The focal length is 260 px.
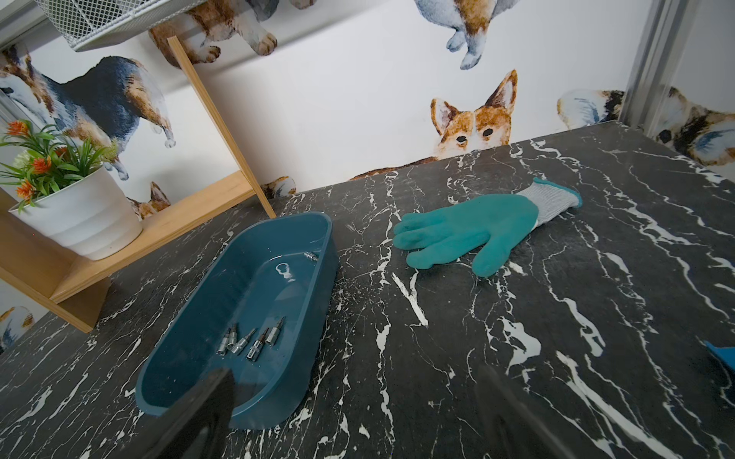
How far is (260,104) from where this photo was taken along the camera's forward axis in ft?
1.737

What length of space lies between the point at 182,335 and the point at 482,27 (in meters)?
0.589

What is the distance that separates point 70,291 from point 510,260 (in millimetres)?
658

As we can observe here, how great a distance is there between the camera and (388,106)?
499mm

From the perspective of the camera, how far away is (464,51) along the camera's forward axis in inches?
17.07

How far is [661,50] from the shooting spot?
14.89 inches

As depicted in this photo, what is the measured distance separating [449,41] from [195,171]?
622 millimetres

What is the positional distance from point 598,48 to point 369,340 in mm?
548

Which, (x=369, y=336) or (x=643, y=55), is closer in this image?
(x=369, y=336)

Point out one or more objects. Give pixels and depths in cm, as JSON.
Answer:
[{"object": "box", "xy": [278, 397], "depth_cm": 21.1}]

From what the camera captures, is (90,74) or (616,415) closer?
(616,415)

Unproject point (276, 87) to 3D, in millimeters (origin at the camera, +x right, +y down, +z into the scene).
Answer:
(-157, -267, 506)

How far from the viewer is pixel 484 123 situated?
0.494 meters

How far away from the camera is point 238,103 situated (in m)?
0.532

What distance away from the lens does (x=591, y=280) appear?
0.250 metres

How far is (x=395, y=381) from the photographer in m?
0.236

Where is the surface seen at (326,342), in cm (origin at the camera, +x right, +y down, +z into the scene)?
(-3.4, 11.5, 28.8)

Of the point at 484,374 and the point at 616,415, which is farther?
the point at 616,415
